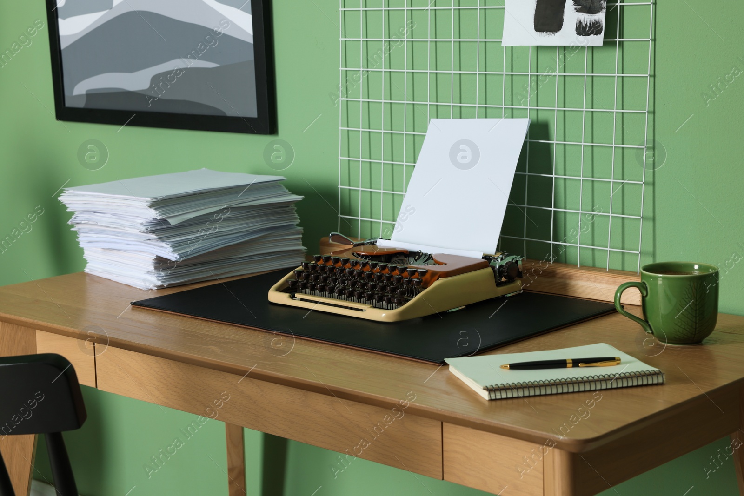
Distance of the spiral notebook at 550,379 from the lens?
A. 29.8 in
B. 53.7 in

B.

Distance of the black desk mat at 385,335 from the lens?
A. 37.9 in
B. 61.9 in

B.

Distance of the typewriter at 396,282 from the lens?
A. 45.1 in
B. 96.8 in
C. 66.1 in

C.

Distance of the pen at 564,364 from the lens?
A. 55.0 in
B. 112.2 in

A.

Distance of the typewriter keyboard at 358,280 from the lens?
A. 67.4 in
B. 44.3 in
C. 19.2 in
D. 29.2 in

A.

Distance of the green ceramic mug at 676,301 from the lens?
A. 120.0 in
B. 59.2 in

B.

